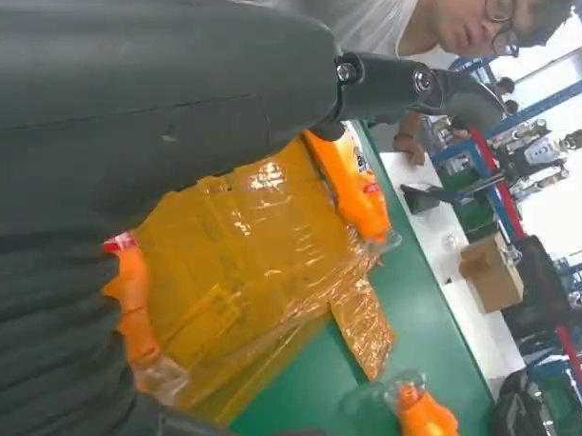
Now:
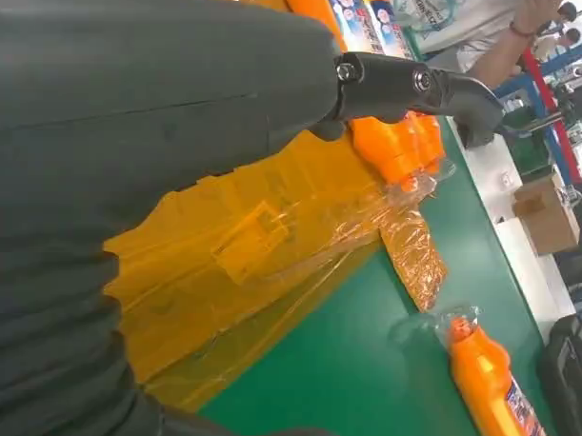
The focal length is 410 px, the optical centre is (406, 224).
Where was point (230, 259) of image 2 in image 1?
[183, 344]
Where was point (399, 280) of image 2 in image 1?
[349, 350]
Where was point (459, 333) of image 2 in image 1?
[408, 400]
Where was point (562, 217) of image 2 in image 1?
[506, 276]
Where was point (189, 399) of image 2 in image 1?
out of view
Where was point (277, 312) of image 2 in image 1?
[228, 394]
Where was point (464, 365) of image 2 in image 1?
[414, 432]
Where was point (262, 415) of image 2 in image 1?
out of view
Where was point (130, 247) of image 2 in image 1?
hidden
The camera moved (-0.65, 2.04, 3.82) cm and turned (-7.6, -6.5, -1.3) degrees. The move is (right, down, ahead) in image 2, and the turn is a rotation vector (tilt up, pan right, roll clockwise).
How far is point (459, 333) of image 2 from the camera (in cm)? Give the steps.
Match in image 1: (408, 400)
Lens distortion: small
Without the rotation = (408, 400) rotated by (7.6, 6.5, 1.3) degrees = (450, 340)
Disparity in x = 450 − 459 = -9 px, too small to triangulate
Depth ≈ 50.1 cm
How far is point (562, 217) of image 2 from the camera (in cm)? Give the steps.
Match in image 1: (506, 276)
Lens distortion: small
Without the rotation = (506, 276) rotated by (7.6, 6.5, 1.3) degrees = (555, 225)
Disparity in y = 225 − 217 = 8 px, too small to triangulate
Depth ≈ 114.0 cm
